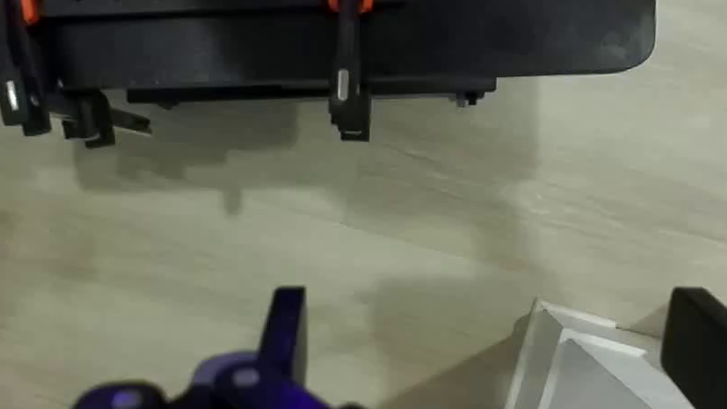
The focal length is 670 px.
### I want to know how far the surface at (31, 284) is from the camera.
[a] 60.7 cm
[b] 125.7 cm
b

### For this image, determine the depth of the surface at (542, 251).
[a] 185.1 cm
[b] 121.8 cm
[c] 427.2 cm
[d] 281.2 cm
b

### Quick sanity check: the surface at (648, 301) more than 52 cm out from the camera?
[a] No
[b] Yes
b

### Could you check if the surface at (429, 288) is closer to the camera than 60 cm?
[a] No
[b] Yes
a

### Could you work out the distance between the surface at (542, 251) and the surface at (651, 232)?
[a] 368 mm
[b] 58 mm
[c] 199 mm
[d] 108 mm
c

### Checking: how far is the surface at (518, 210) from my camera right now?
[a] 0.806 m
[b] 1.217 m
b

